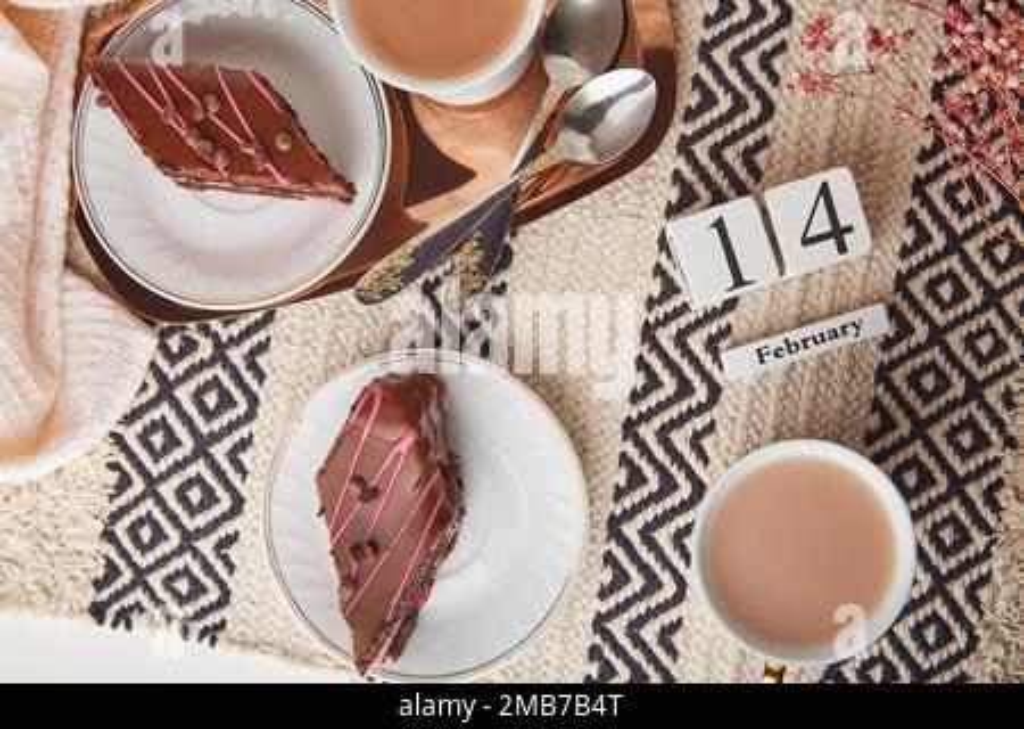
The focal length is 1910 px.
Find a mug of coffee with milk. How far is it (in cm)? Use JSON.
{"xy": [804, 554], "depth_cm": 81.8}
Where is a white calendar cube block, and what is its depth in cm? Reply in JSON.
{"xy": [724, 251], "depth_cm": 84.6}
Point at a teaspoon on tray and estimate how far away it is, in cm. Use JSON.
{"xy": [574, 142], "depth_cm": 84.0}
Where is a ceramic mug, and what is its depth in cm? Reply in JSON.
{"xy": [897, 563], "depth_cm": 81.1}
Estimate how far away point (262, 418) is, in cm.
88.1
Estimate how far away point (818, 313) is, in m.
0.86
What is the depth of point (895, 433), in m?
0.86
